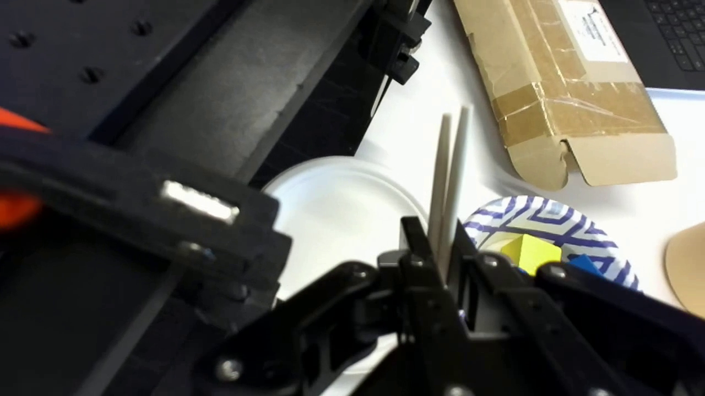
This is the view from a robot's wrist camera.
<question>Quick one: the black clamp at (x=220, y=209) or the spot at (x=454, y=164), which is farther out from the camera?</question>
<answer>the spot at (x=454, y=164)</answer>
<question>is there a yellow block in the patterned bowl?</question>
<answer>Yes, there is.</answer>
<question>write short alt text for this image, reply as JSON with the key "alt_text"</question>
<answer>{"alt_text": "Wrist camera view of a black robot gripper over a white tabletop with round dishes, a box and part of a keyboard"}</answer>
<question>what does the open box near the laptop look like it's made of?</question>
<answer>It looks like brown cardboard.</answer>
